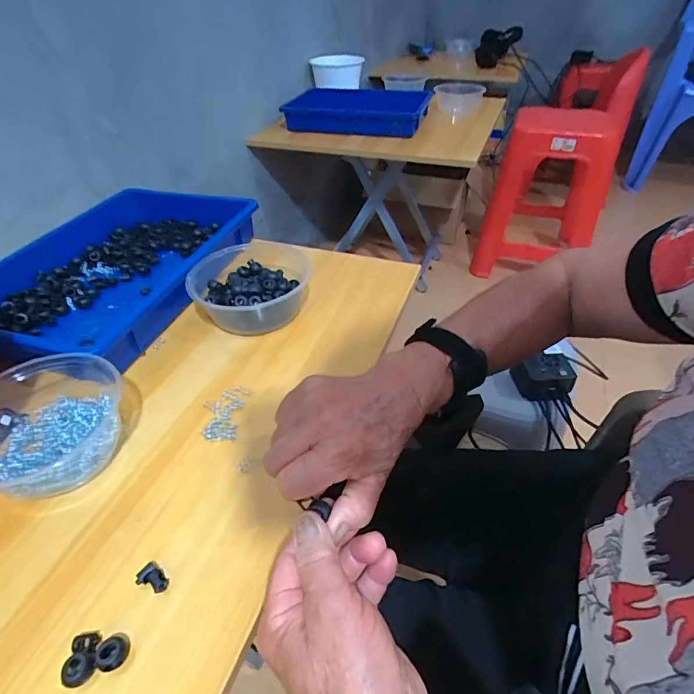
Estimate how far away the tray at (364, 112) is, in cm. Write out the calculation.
Endpoints: (279, 108), (425, 114)
True size ≈ 40.5 cm
Size in pixels = sqrt((425 - 279)^2 + (114 - 108)^2) = 146 px
Focal length ≈ 420 px
Distance from the camera = focal length * true size / size in pixels = 420 * 40.5 / 146 = 116.5 cm
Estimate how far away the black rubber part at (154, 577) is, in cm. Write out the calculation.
Endpoints: (141, 568), (164, 591)
True size ≈ 2.3 cm
Size in pixels = sqrt((164 - 141)^2 + (591 - 568)^2) = 33 px
Distance from the camera = focal length * true size / size in pixels = 420 * 2.3 / 33 = 29.3 cm
